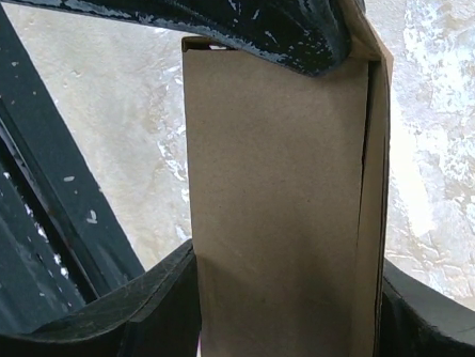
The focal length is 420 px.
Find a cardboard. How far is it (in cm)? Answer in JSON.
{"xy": [287, 146], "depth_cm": 10.9}
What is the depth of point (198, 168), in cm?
11.6
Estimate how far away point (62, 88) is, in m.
0.21
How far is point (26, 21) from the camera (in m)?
0.20
